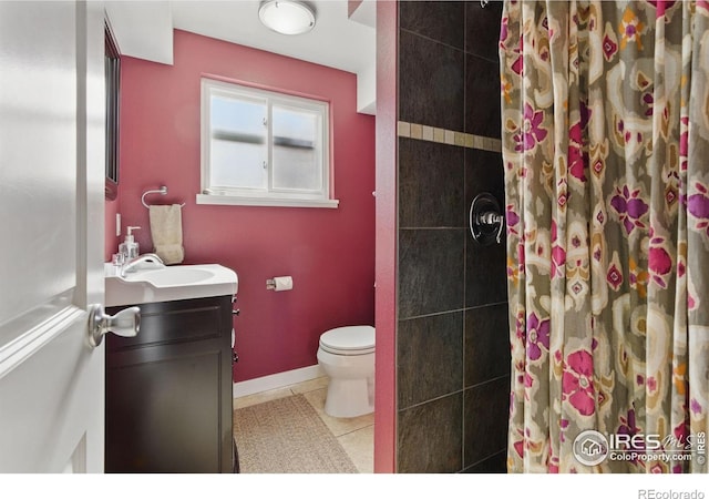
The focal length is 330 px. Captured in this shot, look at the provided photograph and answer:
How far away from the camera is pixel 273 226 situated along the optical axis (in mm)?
2266

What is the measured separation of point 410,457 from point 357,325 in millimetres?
1570

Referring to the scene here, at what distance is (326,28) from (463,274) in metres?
1.70

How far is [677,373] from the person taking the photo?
63 centimetres

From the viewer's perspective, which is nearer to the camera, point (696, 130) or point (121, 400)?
point (696, 130)

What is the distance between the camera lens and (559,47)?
789mm

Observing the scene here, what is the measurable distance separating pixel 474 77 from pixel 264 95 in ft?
5.21

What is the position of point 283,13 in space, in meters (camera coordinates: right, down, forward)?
(-0.38, -1.24, 1.72)

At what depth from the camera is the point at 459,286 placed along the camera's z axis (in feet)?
3.72

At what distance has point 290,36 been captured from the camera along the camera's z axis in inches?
79.0

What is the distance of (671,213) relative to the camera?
2.25 feet

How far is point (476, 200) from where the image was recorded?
45.2 inches

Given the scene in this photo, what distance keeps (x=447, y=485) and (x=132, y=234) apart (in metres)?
2.01

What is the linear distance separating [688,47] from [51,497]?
128 centimetres

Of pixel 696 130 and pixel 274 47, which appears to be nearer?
pixel 696 130

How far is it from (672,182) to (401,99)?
703 mm

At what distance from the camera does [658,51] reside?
2.20ft

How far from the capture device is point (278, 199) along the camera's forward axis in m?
2.24

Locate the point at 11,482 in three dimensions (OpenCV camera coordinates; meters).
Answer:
(-0.40, 0.27, 0.38)

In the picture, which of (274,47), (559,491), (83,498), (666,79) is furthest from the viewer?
(274,47)

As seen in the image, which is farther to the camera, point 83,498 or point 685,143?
point 685,143

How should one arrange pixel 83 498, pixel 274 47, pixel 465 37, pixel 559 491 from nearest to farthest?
1. pixel 83 498
2. pixel 559 491
3. pixel 465 37
4. pixel 274 47

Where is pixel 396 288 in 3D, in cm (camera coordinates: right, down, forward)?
(13, 12, 103)
